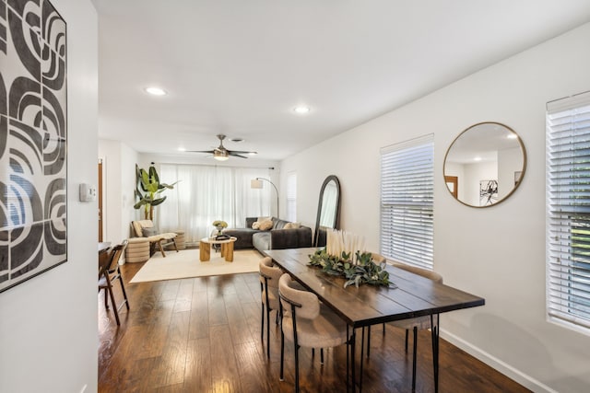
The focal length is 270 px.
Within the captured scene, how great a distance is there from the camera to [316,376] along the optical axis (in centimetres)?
206

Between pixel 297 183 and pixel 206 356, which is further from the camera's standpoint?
pixel 297 183

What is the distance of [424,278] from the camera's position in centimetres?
208

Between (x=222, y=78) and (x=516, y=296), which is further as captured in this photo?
(x=222, y=78)

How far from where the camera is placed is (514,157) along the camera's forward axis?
6.84ft

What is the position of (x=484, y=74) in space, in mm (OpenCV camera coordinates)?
(1626, -1052, 2275)

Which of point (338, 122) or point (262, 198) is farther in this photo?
point (262, 198)

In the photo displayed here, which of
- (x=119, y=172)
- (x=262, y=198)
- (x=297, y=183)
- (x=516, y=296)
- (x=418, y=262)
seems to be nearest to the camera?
(x=516, y=296)

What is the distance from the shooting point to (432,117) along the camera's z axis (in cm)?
278

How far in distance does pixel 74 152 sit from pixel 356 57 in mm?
1986

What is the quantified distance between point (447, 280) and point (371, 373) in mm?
1186

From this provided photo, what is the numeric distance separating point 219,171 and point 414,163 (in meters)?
5.89

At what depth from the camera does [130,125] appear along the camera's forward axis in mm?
4203

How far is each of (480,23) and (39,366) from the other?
2.88 metres

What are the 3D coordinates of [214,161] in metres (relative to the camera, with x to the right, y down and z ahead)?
(-2.33, -1.01, 7.66)

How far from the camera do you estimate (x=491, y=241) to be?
7.32ft

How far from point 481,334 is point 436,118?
2057 mm

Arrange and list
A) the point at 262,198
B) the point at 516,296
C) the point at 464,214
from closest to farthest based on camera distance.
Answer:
the point at 516,296
the point at 464,214
the point at 262,198

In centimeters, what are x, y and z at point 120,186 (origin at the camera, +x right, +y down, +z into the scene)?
(-353, -21, 536)

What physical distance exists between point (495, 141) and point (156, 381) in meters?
3.29

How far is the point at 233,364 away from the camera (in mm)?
2184

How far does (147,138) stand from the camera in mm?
5145

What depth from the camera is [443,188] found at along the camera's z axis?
2.67m
